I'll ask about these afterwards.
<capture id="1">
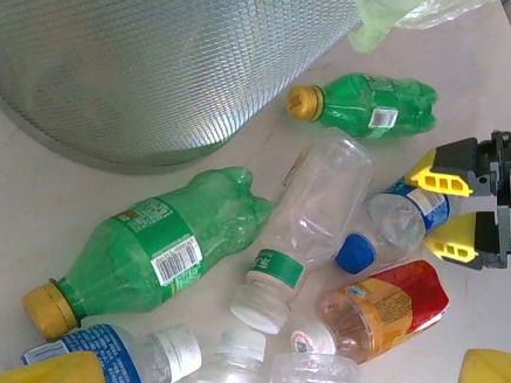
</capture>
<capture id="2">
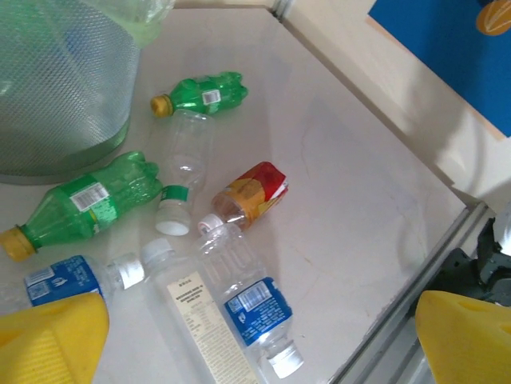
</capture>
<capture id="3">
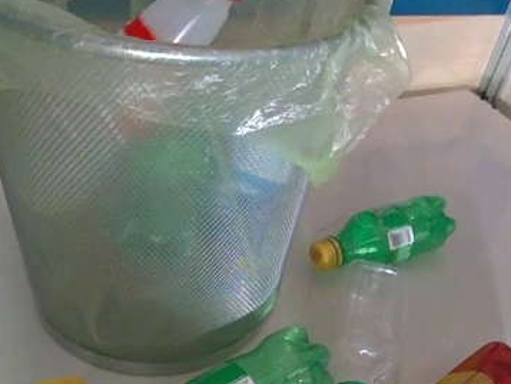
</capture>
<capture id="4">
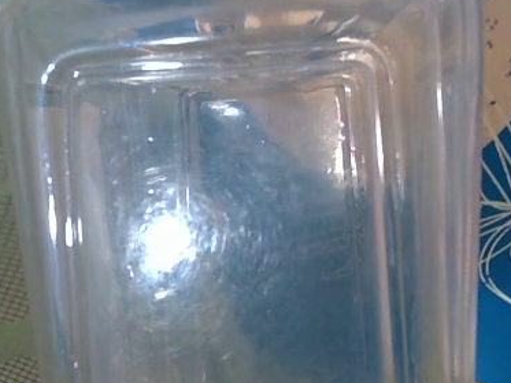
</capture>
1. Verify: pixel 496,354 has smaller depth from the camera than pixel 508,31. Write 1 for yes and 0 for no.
0
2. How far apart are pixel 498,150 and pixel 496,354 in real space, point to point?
~16.6 cm.
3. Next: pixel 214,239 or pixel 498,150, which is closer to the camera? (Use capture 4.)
Pixel 214,239.
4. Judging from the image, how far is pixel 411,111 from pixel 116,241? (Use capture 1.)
~30.5 cm.
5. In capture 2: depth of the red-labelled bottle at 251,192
~38.6 cm.
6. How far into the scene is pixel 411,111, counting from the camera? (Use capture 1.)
~43.6 cm.
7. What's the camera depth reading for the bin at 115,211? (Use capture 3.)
~33.2 cm.
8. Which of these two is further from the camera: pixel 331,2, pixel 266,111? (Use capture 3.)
Pixel 331,2.
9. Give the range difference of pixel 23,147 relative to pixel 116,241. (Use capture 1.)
~4.9 cm.
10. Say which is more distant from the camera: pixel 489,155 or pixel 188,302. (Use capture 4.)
Pixel 489,155.
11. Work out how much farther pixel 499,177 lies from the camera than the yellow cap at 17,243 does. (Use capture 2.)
~39.1 cm.
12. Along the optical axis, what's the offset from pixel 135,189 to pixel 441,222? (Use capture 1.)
~6.9 cm.
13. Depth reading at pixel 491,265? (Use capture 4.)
~34.3 cm.
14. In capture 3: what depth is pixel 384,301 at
~45.0 cm.
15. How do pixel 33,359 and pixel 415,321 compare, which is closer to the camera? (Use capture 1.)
Pixel 33,359.
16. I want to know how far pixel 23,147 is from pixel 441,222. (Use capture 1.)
~33.7 cm.
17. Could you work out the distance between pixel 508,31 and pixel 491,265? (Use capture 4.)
~15.0 cm.
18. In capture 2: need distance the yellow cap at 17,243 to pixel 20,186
~10.1 cm.
